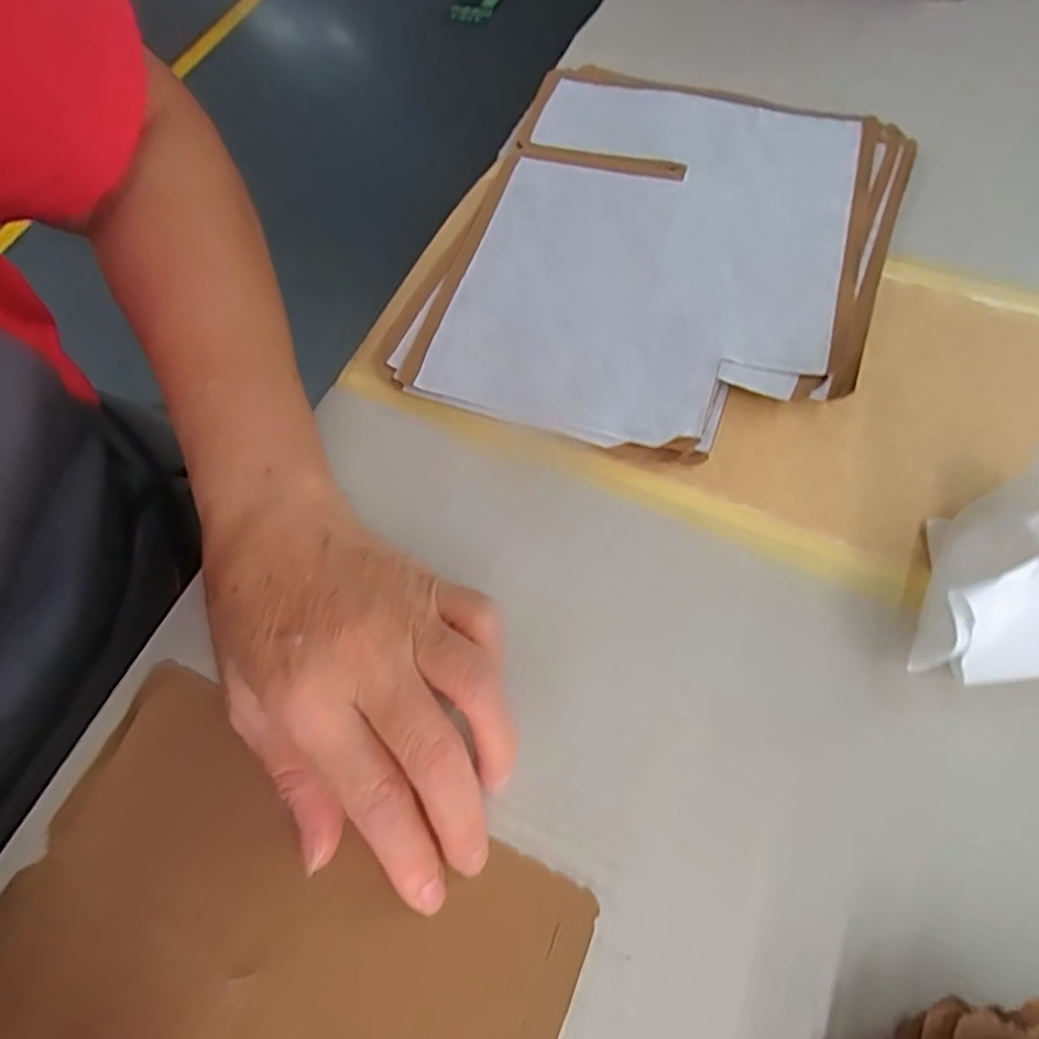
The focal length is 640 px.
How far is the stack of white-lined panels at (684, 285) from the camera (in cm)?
32.8
